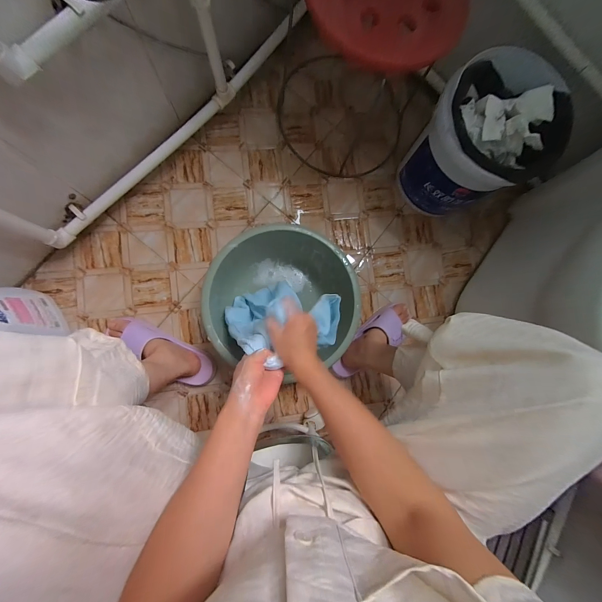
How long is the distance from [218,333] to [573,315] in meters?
0.658

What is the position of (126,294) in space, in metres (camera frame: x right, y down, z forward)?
(-0.430, -0.016, 0.630)

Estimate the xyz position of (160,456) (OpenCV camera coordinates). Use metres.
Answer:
(-0.177, 0.196, 0.324)

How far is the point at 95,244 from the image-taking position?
0.624 m

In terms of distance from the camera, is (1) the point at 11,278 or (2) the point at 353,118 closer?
(1) the point at 11,278

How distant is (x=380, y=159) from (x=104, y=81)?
645 mm

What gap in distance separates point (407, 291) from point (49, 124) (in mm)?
845

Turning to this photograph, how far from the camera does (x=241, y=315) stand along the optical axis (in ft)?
1.928

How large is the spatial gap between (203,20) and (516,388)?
77.6 cm

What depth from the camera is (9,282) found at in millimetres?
562

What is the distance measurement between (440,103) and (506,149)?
0.548 ft

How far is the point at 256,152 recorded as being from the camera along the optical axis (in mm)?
700

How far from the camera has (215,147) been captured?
2.252ft

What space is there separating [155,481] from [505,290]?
0.781 metres

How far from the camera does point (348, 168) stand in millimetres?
722

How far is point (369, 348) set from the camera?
614mm

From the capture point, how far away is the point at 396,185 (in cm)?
74.0

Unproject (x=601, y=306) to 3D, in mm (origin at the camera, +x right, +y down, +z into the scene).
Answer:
(426, 8, 362)

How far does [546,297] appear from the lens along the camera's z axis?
0.481 m

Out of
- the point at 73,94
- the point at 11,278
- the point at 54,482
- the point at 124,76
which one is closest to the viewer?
the point at 54,482

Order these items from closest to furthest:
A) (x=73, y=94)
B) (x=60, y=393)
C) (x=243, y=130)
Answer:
(x=60, y=393)
(x=73, y=94)
(x=243, y=130)

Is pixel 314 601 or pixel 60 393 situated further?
pixel 60 393

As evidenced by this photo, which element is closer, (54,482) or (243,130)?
(54,482)
